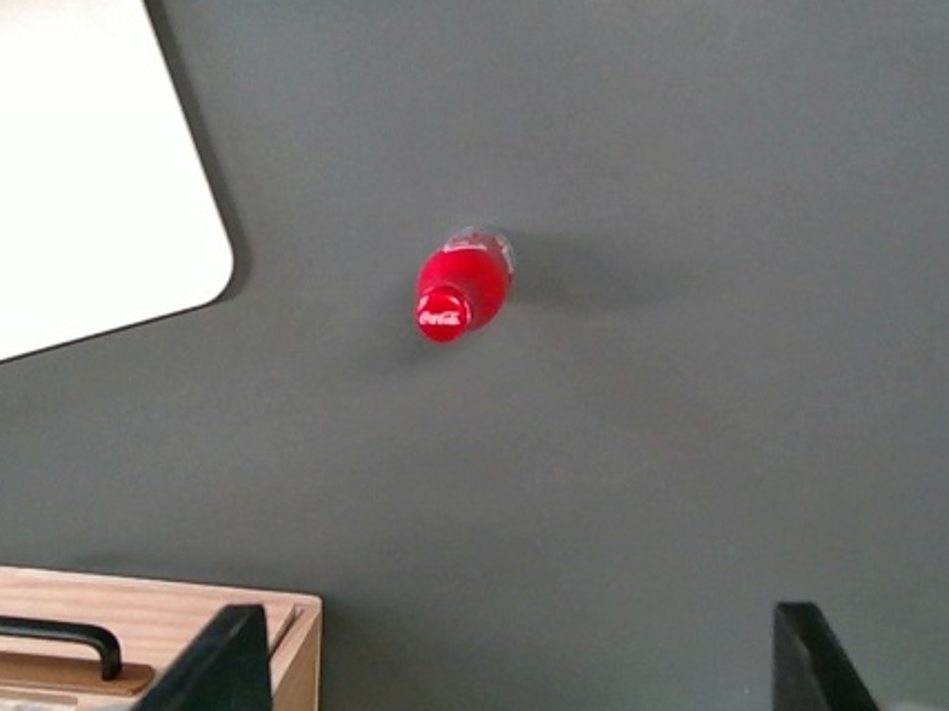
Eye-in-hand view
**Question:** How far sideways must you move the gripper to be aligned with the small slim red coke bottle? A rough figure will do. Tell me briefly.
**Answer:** That's 50 mm left.

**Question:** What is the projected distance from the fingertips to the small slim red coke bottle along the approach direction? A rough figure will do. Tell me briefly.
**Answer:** Roughly 342 mm ahead of the tips.

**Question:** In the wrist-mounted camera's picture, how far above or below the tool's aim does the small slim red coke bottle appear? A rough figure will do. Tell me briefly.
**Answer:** Approximately 35 mm up.

